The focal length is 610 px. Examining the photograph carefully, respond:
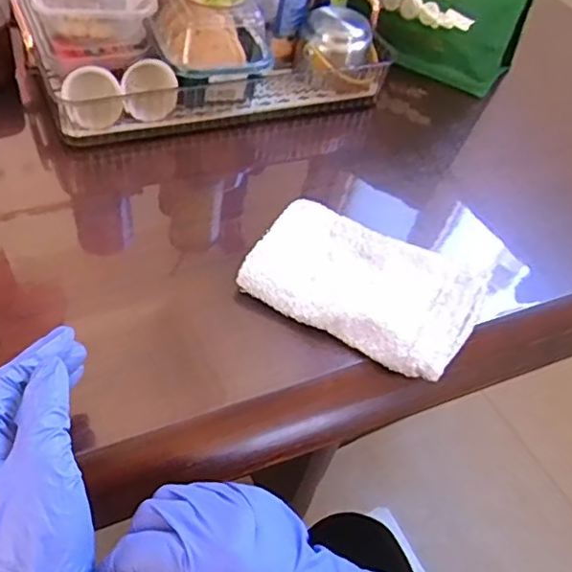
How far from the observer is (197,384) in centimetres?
110.8

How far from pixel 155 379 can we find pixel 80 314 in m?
0.183

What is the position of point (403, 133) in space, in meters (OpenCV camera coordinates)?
(0.145, -0.193, 0.864)

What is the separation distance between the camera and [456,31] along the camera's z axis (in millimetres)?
756

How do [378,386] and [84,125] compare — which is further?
[84,125]

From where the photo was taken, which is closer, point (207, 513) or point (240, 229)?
point (207, 513)

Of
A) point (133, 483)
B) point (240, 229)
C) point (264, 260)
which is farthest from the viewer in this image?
point (240, 229)

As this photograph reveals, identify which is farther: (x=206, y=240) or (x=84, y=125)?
(x=206, y=240)

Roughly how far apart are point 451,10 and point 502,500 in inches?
36.28

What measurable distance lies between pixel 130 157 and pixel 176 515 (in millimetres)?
411

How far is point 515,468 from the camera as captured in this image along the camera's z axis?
131.6 cm

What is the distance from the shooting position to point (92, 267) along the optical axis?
1037mm

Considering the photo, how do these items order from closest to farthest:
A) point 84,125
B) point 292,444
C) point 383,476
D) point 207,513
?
point 207,513 < point 292,444 < point 84,125 < point 383,476

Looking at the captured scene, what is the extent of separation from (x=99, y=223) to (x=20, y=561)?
0.589 m

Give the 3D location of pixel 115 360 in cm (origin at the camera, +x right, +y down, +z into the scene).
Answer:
(-31.9, 13.9, 109.6)

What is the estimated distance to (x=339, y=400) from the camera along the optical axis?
18.27 inches

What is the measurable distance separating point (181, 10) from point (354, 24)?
192 mm

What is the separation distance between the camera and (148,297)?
1.058 m

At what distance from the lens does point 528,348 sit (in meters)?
0.541

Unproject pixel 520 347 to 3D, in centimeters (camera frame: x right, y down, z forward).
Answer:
(18.7, 5.4, 53.8)

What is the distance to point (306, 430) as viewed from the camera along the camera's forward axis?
1.466 ft

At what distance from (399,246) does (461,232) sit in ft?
4.469

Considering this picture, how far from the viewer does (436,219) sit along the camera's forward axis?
1757 mm
